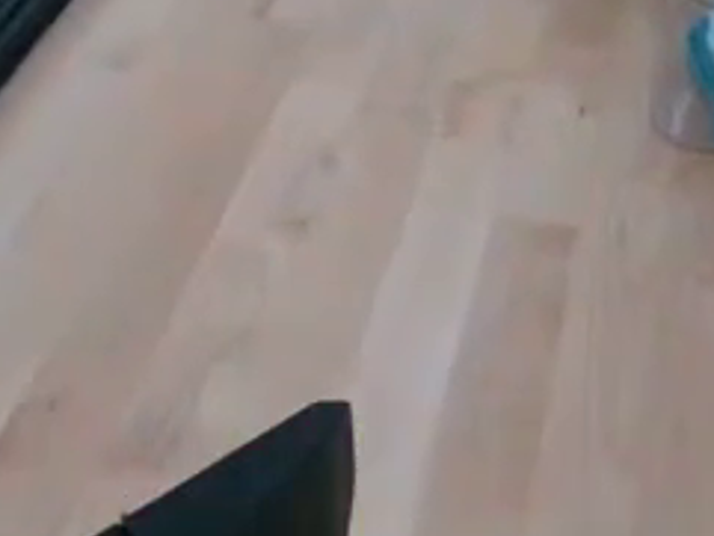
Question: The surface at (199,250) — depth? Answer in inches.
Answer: roughly 20.2 inches

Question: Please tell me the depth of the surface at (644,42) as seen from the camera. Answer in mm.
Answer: roughly 602 millimeters

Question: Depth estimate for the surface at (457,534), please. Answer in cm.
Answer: roughly 40.4 centimeters

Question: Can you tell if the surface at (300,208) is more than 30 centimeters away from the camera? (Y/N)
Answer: Y

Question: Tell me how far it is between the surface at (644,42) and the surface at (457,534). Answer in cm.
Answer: roughly 35.7 centimeters

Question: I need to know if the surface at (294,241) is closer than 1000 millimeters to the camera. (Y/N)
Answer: Y

